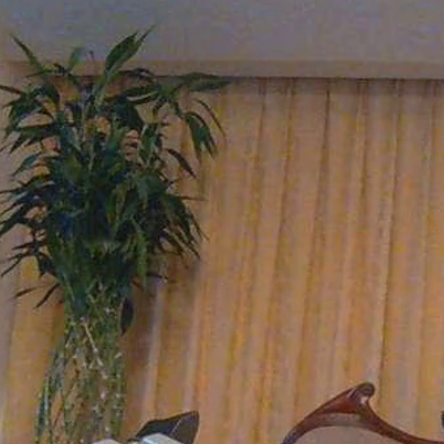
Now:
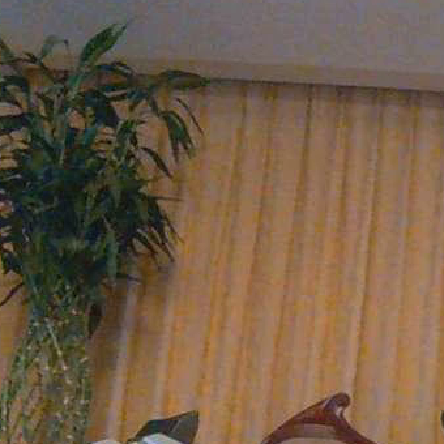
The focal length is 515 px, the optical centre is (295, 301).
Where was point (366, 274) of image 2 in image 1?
[388, 265]
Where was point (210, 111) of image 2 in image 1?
[231, 110]
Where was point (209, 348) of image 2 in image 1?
[237, 341]
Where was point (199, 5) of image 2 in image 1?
[216, 8]
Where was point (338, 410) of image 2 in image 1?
[364, 399]
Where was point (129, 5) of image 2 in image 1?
[149, 12]
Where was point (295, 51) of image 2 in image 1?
[312, 47]
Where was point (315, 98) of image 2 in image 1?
[333, 92]
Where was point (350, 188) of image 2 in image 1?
[370, 180]
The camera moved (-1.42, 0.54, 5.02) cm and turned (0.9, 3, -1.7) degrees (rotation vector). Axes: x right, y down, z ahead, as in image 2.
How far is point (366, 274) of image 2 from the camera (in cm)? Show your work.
In image 1: (388, 265)
Lens distortion: small
Corrected for the turn = (388, 265) rotated by (-0.9, -3, 1.7) degrees = (361, 276)
Parallax in x = 361 - 366 = -5 px, too small to triangulate
Depth by eye ≈ 237.4 cm
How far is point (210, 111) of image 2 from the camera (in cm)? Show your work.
In image 1: (231, 110)
Lens distortion: small
Corrected for the turn = (231, 110) rotated by (-0.9, -3, 1.7) degrees = (209, 116)
Parallax in y = 116 - 111 = 5 px, too small to triangulate
Depth by eye ≈ 253.4 cm
